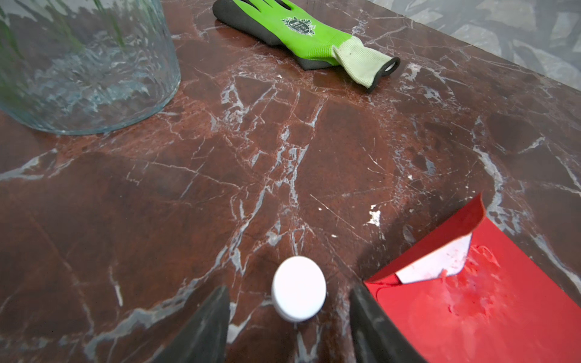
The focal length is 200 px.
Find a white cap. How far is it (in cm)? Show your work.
Location: (299, 292)
Opposite edges: (271, 296), (325, 281)
Size in pixels = sqrt((325 - 271)^2 + (296 - 281)^2) = 56 px
Actual size: about 2.5 cm
Distance = focal length * actual size / size in pixels = 200 * 2.5 / 56 = 8.9 cm
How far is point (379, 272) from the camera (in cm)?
11.5
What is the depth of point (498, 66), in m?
0.310
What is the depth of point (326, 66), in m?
0.235
